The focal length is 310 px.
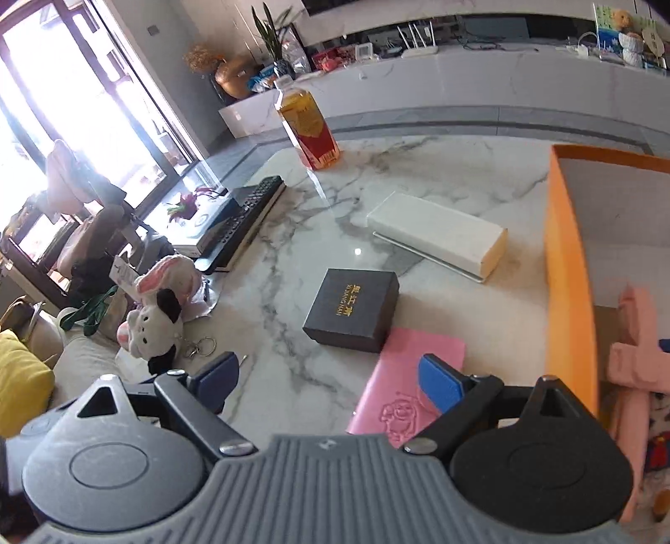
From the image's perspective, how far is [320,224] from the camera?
432mm

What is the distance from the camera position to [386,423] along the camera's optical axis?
0.711 ft

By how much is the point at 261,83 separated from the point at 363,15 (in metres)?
0.84

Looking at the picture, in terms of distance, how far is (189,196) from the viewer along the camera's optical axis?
2.251ft

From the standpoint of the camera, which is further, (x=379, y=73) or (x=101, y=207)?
(x=379, y=73)

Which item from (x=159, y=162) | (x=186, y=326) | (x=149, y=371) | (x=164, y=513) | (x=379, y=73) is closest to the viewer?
(x=164, y=513)

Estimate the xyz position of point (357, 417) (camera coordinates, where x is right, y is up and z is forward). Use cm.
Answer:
(2.2, -10.6, 23.1)

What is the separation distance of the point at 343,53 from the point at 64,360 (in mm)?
2030

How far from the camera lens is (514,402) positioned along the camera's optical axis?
7.9 cm

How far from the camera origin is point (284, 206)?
0.50 metres

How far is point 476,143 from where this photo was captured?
0.42 metres

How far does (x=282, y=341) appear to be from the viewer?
330 millimetres

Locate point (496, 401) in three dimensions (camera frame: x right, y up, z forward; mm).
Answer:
(49, -35, 78)

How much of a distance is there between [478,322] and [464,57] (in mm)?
1467

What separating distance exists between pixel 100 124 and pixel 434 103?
2328 millimetres

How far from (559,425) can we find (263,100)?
229.3cm

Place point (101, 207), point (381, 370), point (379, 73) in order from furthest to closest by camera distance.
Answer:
point (379, 73)
point (101, 207)
point (381, 370)

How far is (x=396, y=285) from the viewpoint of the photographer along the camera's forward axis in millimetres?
294

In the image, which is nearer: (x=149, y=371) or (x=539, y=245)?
(x=539, y=245)

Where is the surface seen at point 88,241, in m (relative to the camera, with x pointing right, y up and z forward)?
(-1.012, 0.174, 1.030)

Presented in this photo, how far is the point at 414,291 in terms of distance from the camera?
306 mm

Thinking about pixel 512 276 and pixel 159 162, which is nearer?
pixel 512 276

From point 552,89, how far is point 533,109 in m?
0.16
